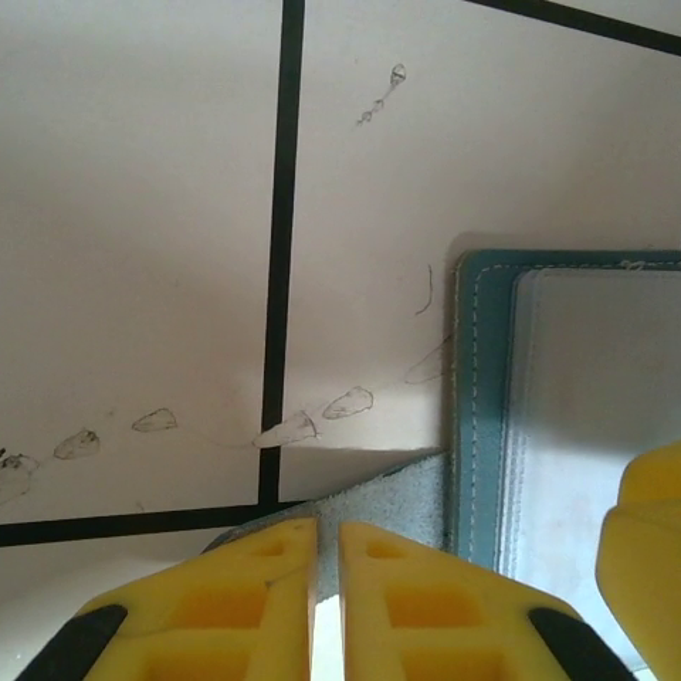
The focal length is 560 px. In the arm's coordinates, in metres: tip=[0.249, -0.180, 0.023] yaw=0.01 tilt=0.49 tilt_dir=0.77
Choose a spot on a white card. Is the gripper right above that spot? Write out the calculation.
White card: pixel (620, 385)
Going straight down, the gripper lands at: (298, 511)
Gap right in the image ~ 0.071 m
Gap up in the image ~ 0.021 m
Image right, in the arm's axes = (cos(yaw), sin(yaw)) = (cos(0.01), sin(0.01)) = (1.000, 0.010)
Image up, in the arm's axes = (-sin(yaw), cos(yaw)) = (-0.010, 1.000)
Move = gap right * image right + gap up * image up = 0.071 * (1.000, 0.010) + 0.021 * (-0.010, 1.000) = (0.071, 0.022) m
Goal = tip + move = (0.249, -0.180) + (0.071, 0.022) = (0.320, -0.158) m
Distance to move = sqrt(0.071**2 + 0.022**2) = 0.074 m
Lined up (within 0.02 m)? 0.074 >= 0.02, so no
